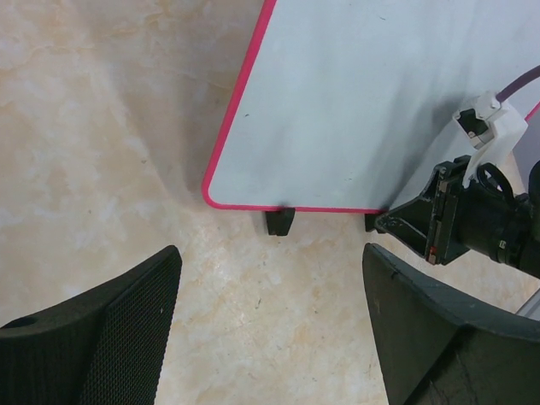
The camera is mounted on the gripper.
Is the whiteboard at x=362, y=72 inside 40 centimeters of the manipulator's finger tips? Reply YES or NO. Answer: YES
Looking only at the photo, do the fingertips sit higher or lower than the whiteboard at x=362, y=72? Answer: lower
